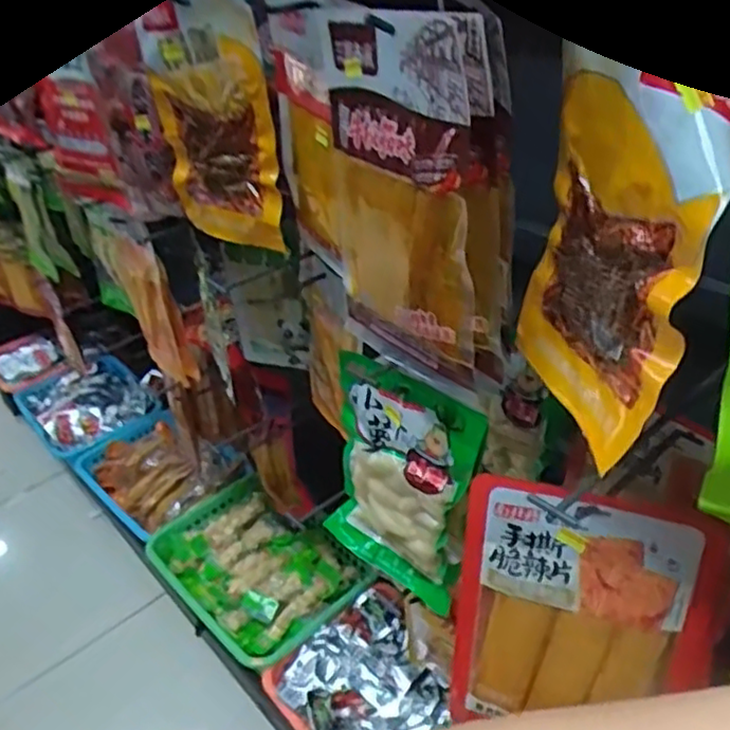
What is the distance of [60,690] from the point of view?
59.82 inches

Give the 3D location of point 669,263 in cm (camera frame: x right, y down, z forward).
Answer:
(15.5, -5.2, 35.7)

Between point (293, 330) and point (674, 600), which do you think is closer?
point (674, 600)

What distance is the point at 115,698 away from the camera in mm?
1606

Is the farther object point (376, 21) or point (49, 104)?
point (49, 104)

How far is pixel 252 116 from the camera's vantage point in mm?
649

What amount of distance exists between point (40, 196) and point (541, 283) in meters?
1.034

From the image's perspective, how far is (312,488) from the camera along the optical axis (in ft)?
4.047

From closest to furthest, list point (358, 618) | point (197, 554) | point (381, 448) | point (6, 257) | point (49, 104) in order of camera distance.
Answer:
point (381, 448), point (49, 104), point (358, 618), point (197, 554), point (6, 257)

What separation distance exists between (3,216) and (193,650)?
43.05 inches

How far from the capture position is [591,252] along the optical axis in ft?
1.374

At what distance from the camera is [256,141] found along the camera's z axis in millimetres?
657

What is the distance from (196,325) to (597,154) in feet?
2.742

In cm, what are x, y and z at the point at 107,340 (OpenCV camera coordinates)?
(-70.2, -6.8, 190.3)

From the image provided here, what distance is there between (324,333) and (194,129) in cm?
27.3

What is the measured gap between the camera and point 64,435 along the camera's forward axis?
1.652 metres

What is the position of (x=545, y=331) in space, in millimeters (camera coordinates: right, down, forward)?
(130, -24, 501)

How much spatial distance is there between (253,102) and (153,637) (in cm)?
136.9

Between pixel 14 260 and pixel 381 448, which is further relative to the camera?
pixel 14 260

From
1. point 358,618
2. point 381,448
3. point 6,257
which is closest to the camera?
point 381,448

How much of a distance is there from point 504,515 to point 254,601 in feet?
2.803

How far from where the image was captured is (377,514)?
692mm

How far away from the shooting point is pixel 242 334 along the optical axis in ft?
3.309
